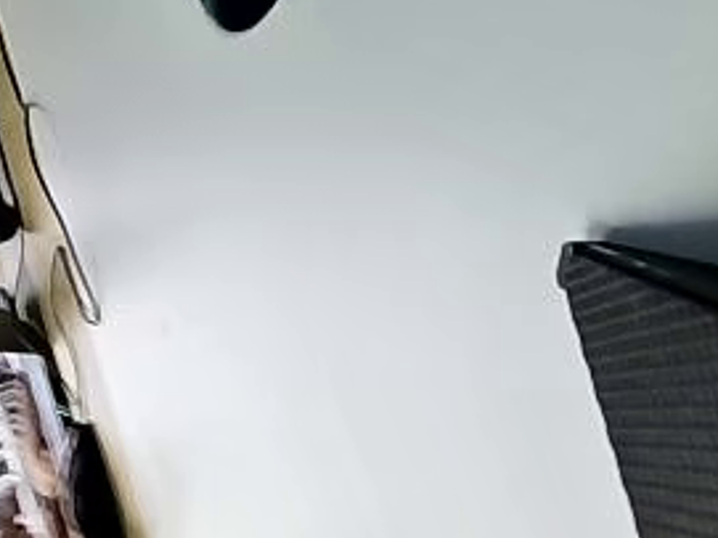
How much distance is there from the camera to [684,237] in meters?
0.093

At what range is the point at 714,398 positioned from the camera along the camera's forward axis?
0.073 meters

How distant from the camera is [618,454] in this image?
92mm

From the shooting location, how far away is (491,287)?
0.123 m

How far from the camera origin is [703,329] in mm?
74

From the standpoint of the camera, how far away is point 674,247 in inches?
3.70

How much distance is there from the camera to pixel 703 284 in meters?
0.080
